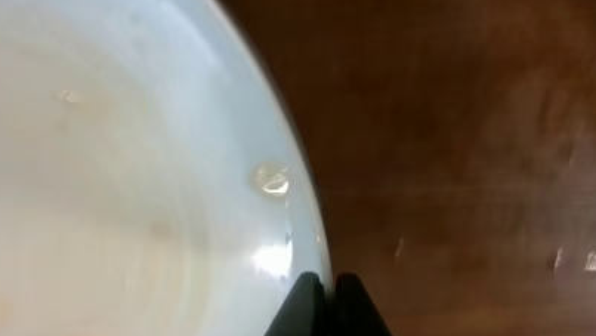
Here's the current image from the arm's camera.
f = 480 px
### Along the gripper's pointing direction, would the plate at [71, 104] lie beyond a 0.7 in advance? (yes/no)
yes

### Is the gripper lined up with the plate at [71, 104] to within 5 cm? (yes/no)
no

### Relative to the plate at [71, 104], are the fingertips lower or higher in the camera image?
lower

